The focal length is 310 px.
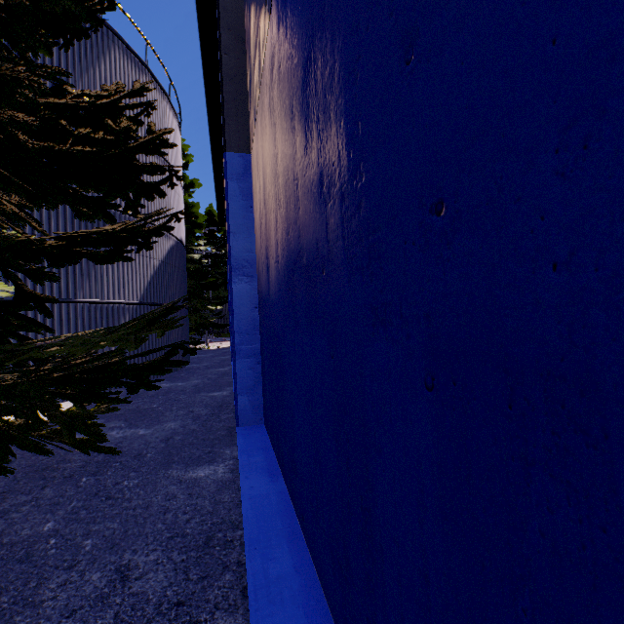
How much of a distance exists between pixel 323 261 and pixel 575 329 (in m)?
1.40

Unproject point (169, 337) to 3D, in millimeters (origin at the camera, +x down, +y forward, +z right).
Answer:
(1060, 12797, -5859)

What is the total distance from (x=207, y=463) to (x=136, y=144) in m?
3.92

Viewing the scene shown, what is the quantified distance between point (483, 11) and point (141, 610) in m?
3.42

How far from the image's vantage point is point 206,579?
7.77ft

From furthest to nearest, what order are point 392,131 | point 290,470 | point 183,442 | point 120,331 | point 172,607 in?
point 183,442 → point 290,470 → point 172,607 → point 120,331 → point 392,131

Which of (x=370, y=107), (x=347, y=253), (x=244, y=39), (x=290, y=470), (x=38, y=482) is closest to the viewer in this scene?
(x=370, y=107)

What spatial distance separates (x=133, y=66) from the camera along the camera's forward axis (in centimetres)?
1143

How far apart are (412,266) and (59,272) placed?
10.7 meters

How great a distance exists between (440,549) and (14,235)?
2539mm

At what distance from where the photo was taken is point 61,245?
278cm

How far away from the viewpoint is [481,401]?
2.34 feet

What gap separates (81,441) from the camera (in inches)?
133

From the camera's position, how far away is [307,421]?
238 centimetres

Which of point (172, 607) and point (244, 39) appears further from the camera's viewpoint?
point (244, 39)

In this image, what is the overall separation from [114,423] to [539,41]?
783 cm

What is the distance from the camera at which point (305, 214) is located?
2.16 m

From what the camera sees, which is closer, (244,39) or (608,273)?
(608,273)

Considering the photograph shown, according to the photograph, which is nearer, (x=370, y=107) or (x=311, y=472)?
(x=370, y=107)

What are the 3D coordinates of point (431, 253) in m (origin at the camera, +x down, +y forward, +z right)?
(-0.16, 0.86, 0.33)

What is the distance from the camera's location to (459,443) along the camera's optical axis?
79 centimetres

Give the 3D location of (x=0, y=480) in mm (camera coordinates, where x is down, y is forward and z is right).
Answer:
(2240, 4156, -4150)

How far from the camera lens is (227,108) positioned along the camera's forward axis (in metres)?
5.77
